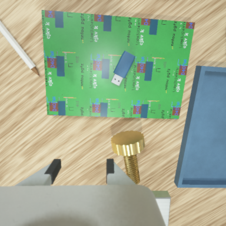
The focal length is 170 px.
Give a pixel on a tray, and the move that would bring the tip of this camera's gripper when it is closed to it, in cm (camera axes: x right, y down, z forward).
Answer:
(221,128), offset (19.9, -1.6, 13.6)

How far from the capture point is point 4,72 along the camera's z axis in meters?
0.23

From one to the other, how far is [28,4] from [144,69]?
0.547 ft

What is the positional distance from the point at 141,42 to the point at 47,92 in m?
0.14

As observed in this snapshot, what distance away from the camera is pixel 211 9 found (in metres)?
0.23

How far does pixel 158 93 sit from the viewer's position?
0.24 metres

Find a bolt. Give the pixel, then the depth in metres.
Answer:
[128,147], 0.222 metres

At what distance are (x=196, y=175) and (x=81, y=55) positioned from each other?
271mm

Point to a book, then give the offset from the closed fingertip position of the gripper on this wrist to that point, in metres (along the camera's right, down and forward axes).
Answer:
(96, 56), offset (0.003, -0.113, 0.081)

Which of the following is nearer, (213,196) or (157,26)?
(157,26)

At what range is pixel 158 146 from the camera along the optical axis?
278 mm

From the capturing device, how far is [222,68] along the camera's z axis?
0.23m

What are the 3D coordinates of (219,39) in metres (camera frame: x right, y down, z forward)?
(0.150, -0.103, 0.238)

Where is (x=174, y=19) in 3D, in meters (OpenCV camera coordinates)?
(0.082, -0.126, 0.227)

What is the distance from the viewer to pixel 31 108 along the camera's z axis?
0.810 ft

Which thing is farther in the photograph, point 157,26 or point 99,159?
point 99,159

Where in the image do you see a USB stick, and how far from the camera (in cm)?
[122,67], 21.5 cm

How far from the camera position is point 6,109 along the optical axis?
24.5 centimetres

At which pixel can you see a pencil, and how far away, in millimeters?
(7,35), 212 millimeters

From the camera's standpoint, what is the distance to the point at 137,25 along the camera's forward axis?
0.21 meters

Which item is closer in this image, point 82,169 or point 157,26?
point 157,26

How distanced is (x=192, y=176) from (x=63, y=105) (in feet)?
0.81
